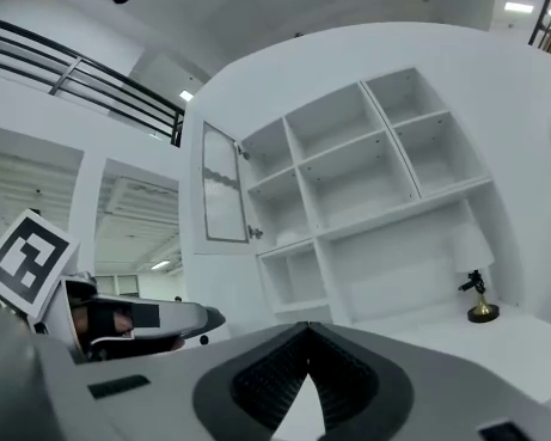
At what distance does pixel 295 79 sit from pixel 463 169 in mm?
1298

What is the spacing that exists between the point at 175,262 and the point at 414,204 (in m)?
5.363

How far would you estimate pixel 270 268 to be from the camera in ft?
2.685

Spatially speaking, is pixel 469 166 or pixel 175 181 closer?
pixel 469 166

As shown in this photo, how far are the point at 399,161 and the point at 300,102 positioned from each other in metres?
0.894

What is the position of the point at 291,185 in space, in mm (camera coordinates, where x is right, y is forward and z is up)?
(78, 943, 182)

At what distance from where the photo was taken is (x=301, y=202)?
1.001 metres

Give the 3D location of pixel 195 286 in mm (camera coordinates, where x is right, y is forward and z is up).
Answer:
(-695, 1453, -541)

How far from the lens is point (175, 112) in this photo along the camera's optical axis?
2.491 metres

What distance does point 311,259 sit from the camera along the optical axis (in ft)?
2.962

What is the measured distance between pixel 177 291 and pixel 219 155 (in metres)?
5.935

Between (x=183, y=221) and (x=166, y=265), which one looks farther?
(x=166, y=265)

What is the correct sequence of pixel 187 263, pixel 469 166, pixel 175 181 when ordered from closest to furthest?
pixel 469 166 → pixel 187 263 → pixel 175 181

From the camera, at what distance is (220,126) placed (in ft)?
2.939

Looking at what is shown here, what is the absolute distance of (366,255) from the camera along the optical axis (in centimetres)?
76.7

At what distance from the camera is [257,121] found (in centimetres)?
133.2

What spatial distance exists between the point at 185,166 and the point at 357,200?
1759 millimetres

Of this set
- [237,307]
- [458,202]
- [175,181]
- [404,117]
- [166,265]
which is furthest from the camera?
[166,265]

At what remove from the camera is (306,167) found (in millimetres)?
797

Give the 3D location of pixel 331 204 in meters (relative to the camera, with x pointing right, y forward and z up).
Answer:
(0.288, 0.904, 0.084)

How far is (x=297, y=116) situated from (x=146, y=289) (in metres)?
5.926

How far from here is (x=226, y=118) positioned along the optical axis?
62.26 inches

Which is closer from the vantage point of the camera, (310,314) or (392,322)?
(392,322)
